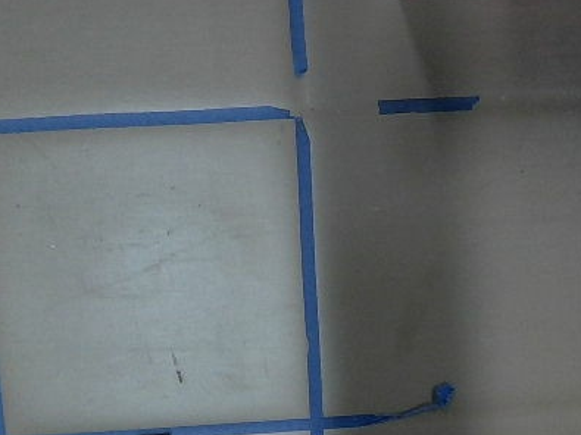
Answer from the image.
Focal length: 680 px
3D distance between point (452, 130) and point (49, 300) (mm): 322
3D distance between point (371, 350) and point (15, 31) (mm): 345
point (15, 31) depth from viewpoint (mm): 486
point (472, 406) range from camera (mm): 525
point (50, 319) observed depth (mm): 520
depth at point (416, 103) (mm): 488
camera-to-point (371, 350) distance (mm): 520
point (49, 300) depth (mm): 517
